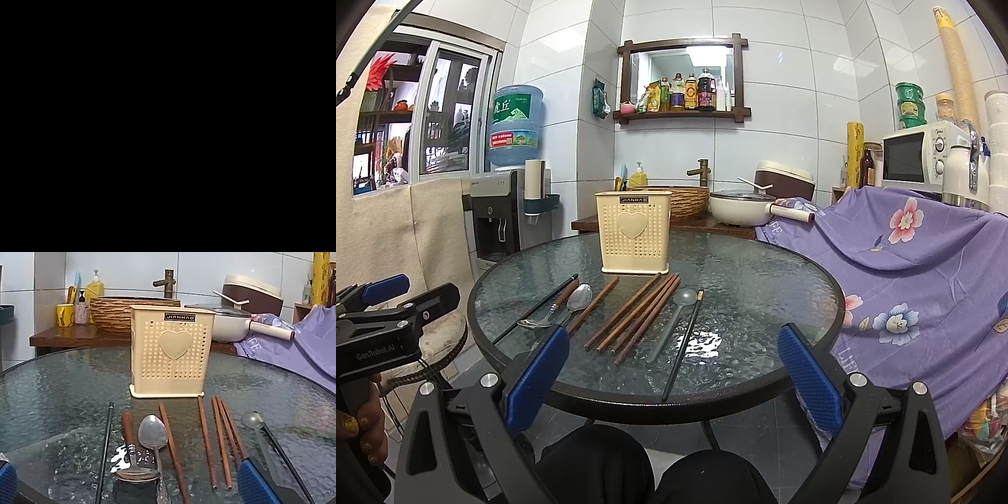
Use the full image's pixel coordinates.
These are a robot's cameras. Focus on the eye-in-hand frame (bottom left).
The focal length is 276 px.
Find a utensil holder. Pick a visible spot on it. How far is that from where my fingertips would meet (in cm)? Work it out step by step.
Where the fingertips would meet: at (127, 453), depth ≈ 13.1 cm
Utensil holder: at (170, 352), depth ≈ 45.8 cm
Forward = object depth − fingertip depth = 45.8 − 13.1 = 32.7 cm
Right of the fingertips ≈ 7.1 cm
Down from the fingertips ≈ -8.5 cm
Straight-line distance = √(forward² + right² + down²) = √(32.7² + 7.1² + (-8.5)²) = 34.5 cm
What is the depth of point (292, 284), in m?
1.289
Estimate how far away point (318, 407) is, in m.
0.462
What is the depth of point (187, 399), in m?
0.485
